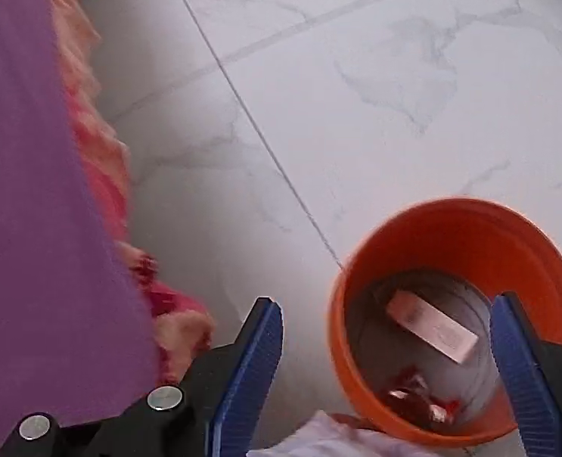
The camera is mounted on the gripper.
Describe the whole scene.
A gripper with blue-lined fingers is held above a pale, marble-look tiled floor. An orange bin on the right holds a pale rectangular block-like item and a crumpled dark red wrapper. Purple fabric and some pink and peach patterned fabric run down the left side, and a bit of whitish material shows at the bottom.
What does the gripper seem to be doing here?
It seems to be putting items into a round container, or taking them out.
For this image, determine the depth of the purple cloth at pixel (23,209). Tell me briefly.
Somewhere near 0.258 meters.
Tell me if the spot at pixel (435,3) is nearer to the camera than 0.4 meters.
no
The purple cloth at pixel (23,209) and the crumpled red snack wrapper at pixel (423,402): distance? Answer in a sentence.
It comes to 0.499 meters.
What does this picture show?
It shows a gripper over an orange bin with a few items inside, standing on a light tiled floor beside purple and pink fabric.
Depth-wise, which is further back, the white carton at pixel (431,330) or the orange bin at pixel (552,284)? Answer in a sentence.
That would be the white carton.
